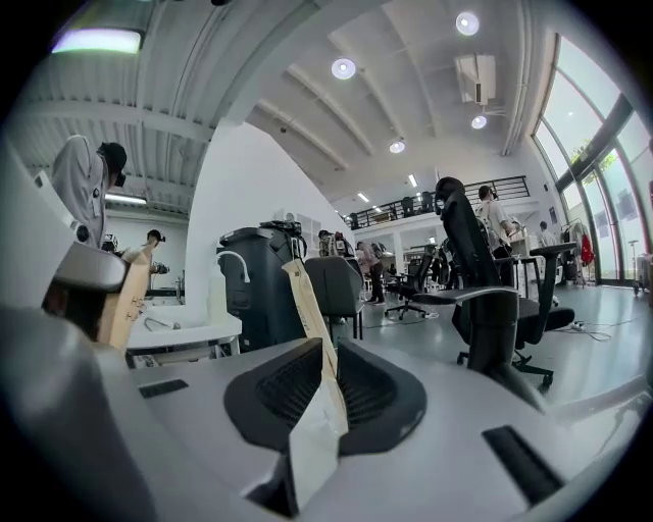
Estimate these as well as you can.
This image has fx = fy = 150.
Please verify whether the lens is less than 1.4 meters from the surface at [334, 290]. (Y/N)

Y

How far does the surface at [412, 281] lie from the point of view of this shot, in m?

2.12 meters

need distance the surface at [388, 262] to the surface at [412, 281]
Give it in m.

3.69 meters

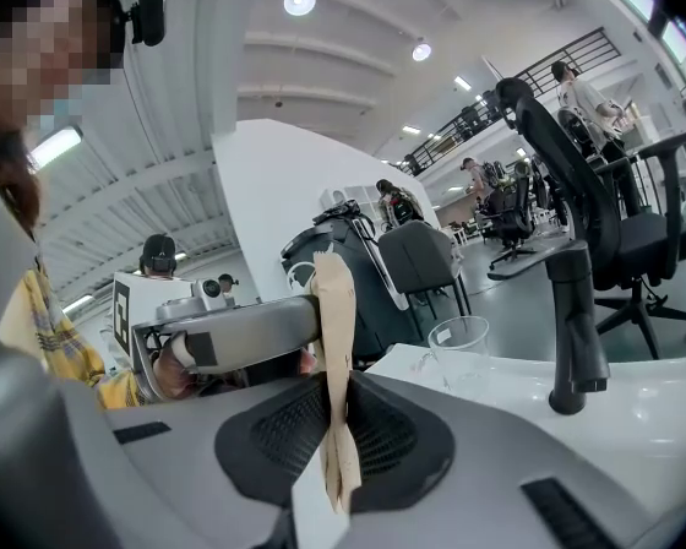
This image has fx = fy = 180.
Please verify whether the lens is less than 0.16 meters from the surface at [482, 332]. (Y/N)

N

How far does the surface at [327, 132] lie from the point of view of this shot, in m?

5.44 meters

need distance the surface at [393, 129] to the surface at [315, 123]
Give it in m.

2.56 meters

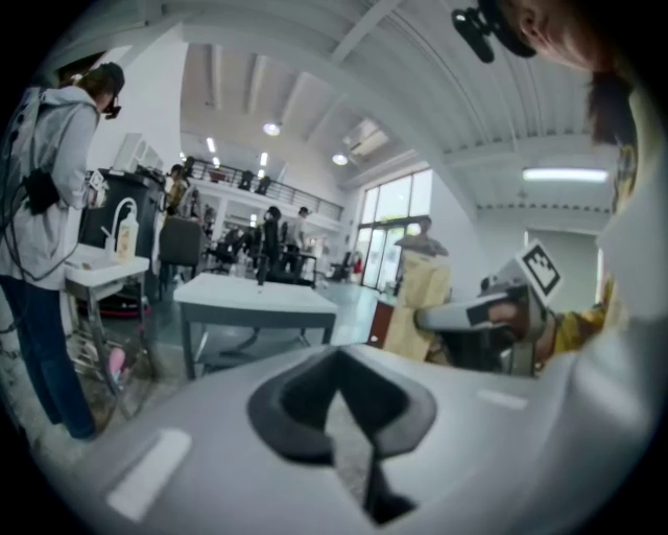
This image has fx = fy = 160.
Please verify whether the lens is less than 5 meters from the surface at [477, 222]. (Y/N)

Y

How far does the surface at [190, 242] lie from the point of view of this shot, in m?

1.12 meters

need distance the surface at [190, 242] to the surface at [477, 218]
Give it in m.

4.85 meters

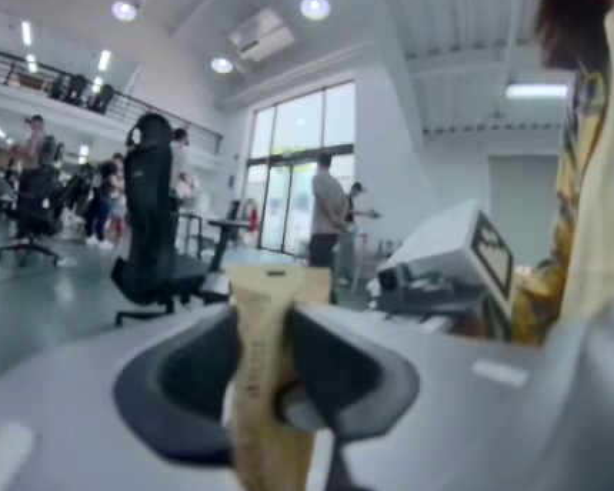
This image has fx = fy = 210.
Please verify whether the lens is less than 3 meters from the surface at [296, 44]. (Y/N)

N

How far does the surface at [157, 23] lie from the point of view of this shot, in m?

2.85 meters

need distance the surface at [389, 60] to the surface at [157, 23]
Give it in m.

6.35 meters

